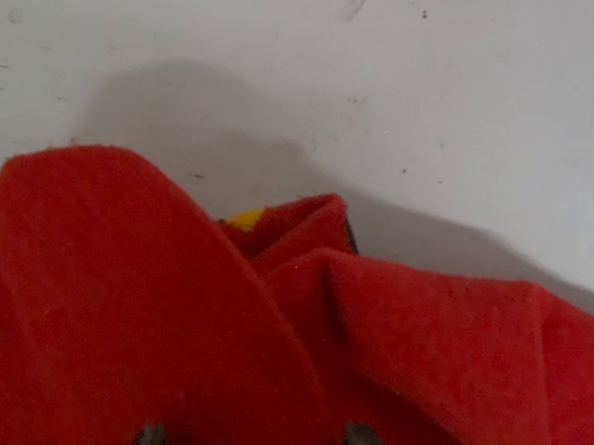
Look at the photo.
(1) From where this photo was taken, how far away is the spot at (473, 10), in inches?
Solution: I'd estimate 5.5 inches.
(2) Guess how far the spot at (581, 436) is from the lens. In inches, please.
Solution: Estimated at 5.2 inches.
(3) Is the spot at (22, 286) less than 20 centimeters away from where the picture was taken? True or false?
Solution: true
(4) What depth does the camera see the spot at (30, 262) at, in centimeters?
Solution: Depth: 10.1 centimeters.
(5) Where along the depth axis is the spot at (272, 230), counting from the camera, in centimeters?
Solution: The spot at (272, 230) sits about 11.8 centimeters away.
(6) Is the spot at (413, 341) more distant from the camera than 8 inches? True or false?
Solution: false
